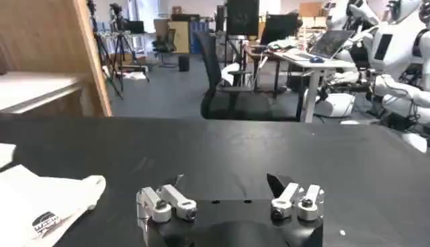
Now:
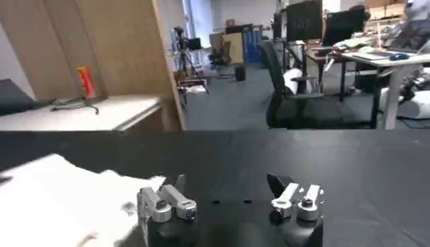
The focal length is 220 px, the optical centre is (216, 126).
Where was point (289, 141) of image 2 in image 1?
[199, 130]
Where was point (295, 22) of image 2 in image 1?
[235, 17]
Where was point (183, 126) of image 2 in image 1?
[107, 112]
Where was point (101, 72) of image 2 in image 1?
out of view
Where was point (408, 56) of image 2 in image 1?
[323, 60]
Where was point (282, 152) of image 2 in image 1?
[188, 140]
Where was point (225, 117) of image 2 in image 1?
[163, 107]
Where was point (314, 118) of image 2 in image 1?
[244, 111]
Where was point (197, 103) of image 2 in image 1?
[135, 90]
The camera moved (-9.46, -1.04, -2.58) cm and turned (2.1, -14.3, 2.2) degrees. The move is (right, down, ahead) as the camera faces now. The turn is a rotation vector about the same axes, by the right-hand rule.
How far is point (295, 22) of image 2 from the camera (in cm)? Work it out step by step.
Match in image 1: (235, 17)
Lens distortion: small
Without the rotation = (235, 17) rotated by (-2.1, 14.3, -2.2) degrees = (288, 20)
Disparity in x = 288 - 295 = -7 px, too small to triangulate
Depth by eye ≈ 213.7 cm
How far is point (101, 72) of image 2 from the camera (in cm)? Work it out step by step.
Match in image 1: out of view, so can't triangulate
Depth by eye ≈ 162.3 cm
